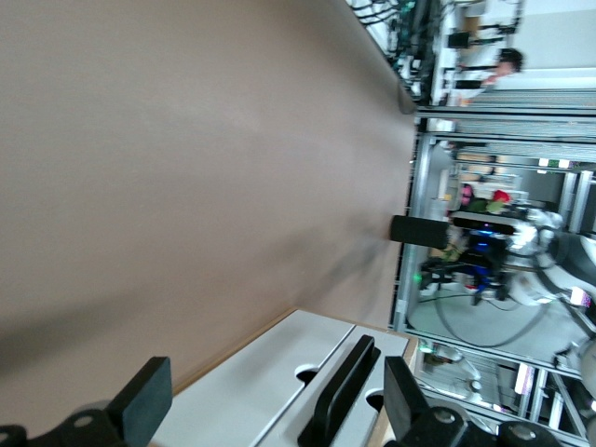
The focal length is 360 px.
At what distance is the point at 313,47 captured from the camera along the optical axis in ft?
1.77

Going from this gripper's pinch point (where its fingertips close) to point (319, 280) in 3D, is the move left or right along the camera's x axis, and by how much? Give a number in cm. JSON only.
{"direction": "right", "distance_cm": 4.8}

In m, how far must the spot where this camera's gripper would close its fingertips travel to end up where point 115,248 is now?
0.19

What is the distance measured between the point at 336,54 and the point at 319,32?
8.1cm

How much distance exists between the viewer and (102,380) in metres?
0.29

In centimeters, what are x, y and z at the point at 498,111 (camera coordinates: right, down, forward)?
(71.0, -41.7, 128.5)

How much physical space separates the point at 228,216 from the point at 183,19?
0.651 feet

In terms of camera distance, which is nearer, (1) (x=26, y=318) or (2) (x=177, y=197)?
(1) (x=26, y=318)

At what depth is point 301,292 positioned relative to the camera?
2.115 ft

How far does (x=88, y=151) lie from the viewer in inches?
9.86

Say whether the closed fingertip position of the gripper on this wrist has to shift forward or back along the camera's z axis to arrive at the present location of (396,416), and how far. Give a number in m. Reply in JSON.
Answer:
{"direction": "back", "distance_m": 0.035}

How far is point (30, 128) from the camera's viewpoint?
0.22 metres

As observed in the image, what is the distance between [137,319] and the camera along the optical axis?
0.31m

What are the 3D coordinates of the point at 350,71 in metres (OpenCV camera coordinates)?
(0.097, -0.304, 0.701)

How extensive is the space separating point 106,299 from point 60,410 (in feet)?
0.27

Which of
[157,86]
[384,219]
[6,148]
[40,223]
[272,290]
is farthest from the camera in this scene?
[384,219]

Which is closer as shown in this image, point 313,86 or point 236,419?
point 236,419

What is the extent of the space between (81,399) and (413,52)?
1.20 metres

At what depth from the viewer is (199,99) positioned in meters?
0.34

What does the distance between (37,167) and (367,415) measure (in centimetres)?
34.7

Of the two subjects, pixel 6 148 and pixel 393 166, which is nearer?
pixel 6 148

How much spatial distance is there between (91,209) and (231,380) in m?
0.24

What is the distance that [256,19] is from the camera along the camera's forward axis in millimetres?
402

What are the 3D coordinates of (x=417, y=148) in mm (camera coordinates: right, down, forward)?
(604, -408, 1865)

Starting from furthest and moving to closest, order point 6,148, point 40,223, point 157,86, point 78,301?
point 157,86
point 78,301
point 40,223
point 6,148

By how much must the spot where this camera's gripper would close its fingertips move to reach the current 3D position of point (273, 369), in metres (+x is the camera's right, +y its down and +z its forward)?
(-0.022, 0.105, 0.261)

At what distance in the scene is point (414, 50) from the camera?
43.98 inches
